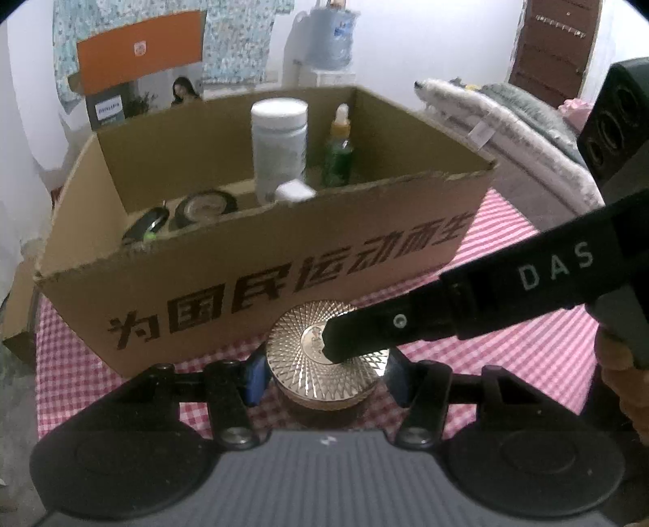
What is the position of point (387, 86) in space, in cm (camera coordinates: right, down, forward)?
(42.6, -137.5, 185.2)

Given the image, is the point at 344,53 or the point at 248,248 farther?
the point at 344,53

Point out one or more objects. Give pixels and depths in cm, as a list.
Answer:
- table [517, 358]: 21.3 cm
- gold-lidded jar [320, 365]: 12.7 cm

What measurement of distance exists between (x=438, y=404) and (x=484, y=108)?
28.06 inches

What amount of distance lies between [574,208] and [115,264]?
0.69 meters

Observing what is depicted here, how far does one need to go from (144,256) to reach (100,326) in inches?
2.22

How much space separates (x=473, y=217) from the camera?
0.772 feet

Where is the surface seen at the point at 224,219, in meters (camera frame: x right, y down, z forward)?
(-0.046, -0.025, 0.126)

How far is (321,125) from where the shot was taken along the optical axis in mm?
336

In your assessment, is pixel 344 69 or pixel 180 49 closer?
pixel 180 49

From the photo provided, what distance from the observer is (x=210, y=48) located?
121.1 centimetres

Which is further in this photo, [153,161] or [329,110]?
[329,110]

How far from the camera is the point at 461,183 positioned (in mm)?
189

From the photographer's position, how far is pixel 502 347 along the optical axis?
0.724 ft

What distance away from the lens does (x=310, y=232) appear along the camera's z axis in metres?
0.16

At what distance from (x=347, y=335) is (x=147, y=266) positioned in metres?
0.09

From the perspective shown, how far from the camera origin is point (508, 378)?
8.3 cm

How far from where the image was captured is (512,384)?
8.0cm
